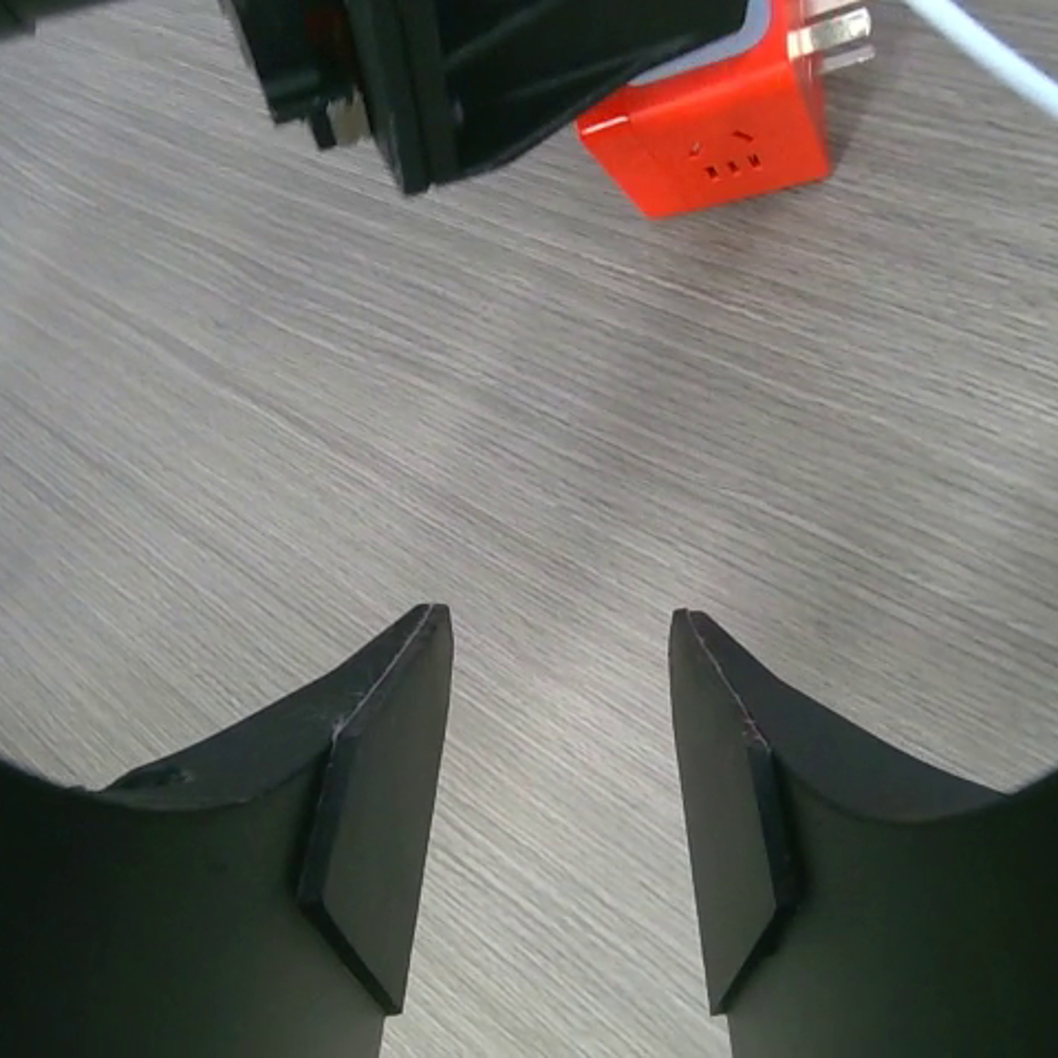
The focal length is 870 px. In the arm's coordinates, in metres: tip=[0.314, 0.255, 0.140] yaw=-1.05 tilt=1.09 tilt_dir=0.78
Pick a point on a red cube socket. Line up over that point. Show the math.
Red cube socket: at (717, 126)
Spot straight below the gripper: (743, 647)
Error right in the image ≈ 0.010 m (measured parallel to the ground, though from here the point appears left of the landing spot)
Error up in the image ≈ 0.136 m
Image right, in the arm's axes = (cos(yaw), sin(yaw)) = (cos(-1.05), sin(-1.05)) = (0.498, -0.867)
Image up, in the arm's axes = (-sin(yaw), cos(yaw)) = (0.867, 0.498)
Move = error right × image right + error up × image up = 0.010 × (0.498, -0.867) + 0.136 × (0.867, 0.498) = (0.123, 0.059) m
Target = tip + move = (0.314, 0.255) + (0.123, 0.059) = (0.437, 0.314) m
Length of the move = √(0.123² + 0.059²) = 0.136 m
Already lined up (within 0.02 m)? 0.136 ≥ 0.02, so no
